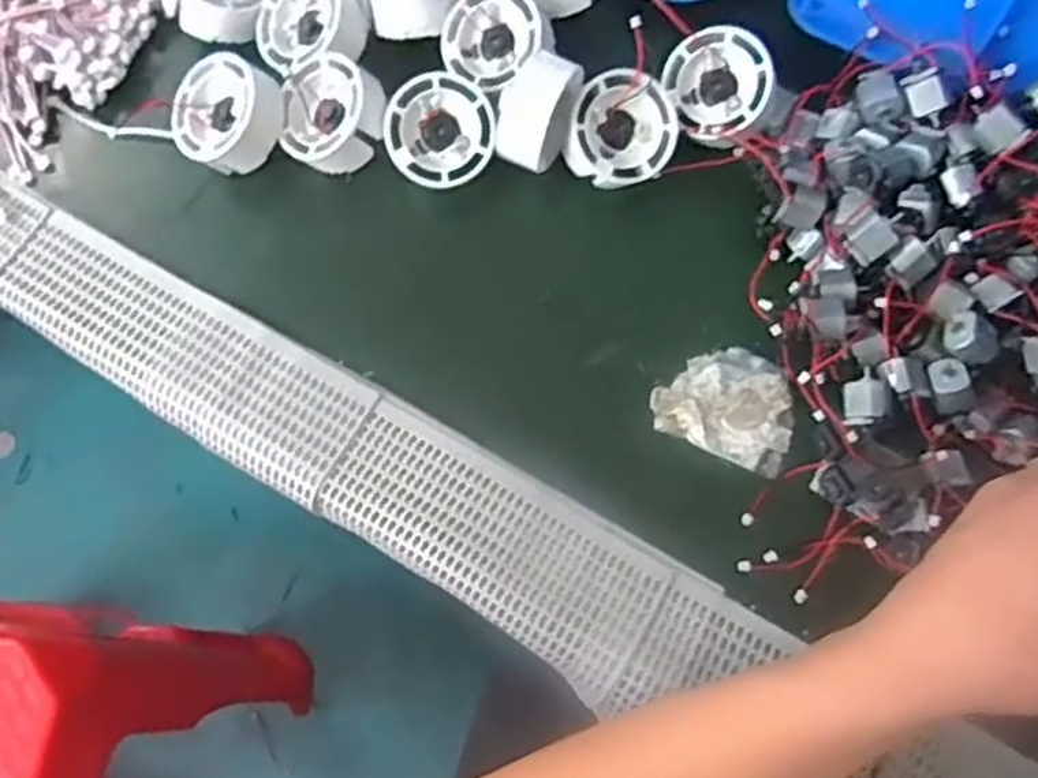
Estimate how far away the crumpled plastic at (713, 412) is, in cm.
44.4
